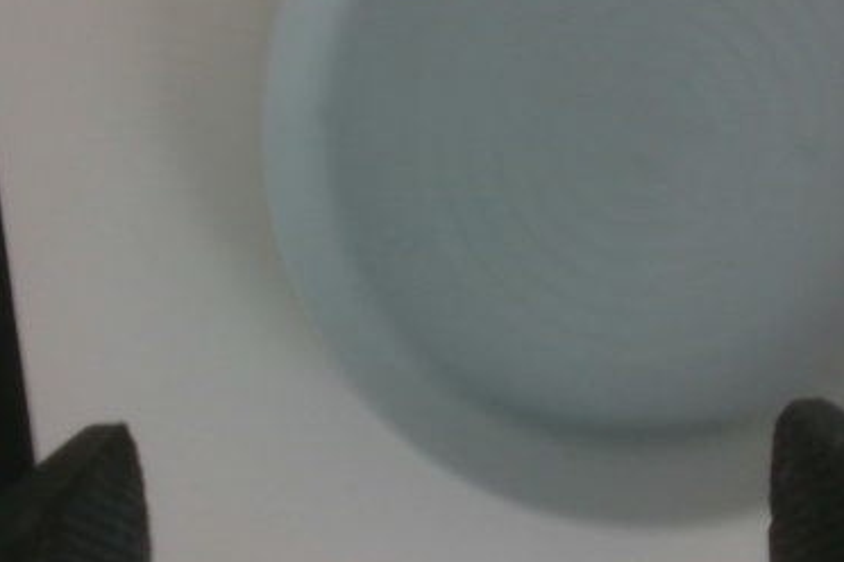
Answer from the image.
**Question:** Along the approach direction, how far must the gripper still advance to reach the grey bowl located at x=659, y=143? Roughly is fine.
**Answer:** 146 millimetres

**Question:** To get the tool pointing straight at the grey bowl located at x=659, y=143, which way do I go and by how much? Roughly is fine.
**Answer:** right by 53 millimetres, up by 2 millimetres

